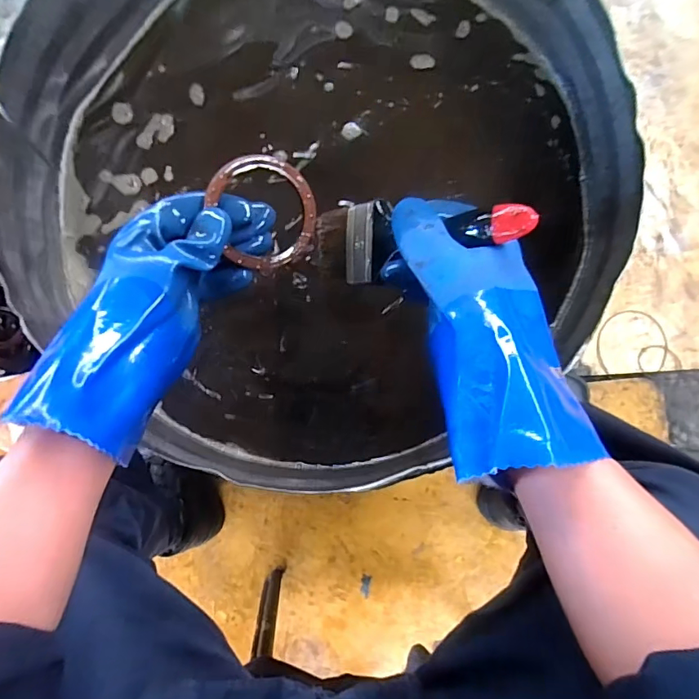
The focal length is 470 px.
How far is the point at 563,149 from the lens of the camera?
1.651ft

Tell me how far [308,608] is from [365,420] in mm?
442

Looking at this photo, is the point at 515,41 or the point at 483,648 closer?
the point at 483,648

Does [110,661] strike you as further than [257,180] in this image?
No

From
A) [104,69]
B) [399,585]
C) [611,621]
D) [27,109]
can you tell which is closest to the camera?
[611,621]

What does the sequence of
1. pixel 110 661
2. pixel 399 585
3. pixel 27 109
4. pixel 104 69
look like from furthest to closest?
pixel 399 585, pixel 104 69, pixel 27 109, pixel 110 661

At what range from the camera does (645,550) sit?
0.254m

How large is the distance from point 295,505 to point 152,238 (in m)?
0.543

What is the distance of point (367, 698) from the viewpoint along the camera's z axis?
15.39 inches

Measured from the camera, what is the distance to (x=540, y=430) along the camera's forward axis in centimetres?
25.7

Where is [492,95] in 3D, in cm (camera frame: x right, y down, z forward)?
(15.5, -27.4, 51.1)

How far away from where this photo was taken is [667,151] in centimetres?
82.4

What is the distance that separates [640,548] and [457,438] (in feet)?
0.361

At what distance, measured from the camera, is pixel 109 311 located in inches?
12.57

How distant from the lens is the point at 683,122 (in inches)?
33.42

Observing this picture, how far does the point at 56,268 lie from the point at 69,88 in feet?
0.621

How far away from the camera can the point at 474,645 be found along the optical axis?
374 mm

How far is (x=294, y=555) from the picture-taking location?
0.763 meters

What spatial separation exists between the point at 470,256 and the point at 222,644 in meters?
0.404

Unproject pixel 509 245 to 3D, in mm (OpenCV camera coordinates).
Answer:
(110, -72, 325)

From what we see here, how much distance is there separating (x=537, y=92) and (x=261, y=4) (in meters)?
0.319

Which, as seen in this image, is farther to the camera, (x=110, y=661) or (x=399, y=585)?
(x=399, y=585)

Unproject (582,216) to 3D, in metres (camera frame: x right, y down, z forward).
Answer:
(0.245, -0.139, 0.495)
